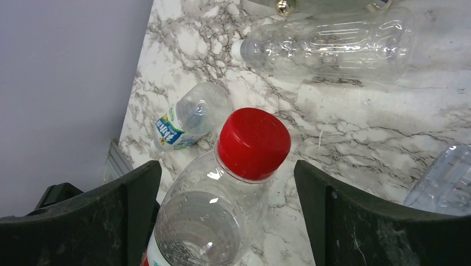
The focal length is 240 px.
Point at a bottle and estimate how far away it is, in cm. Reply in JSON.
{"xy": [201, 110], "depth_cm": 36.0}
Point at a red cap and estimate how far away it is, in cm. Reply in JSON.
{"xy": [254, 145], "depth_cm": 10.3}
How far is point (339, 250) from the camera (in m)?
0.086
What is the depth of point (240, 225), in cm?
14.8
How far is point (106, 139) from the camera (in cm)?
71.7
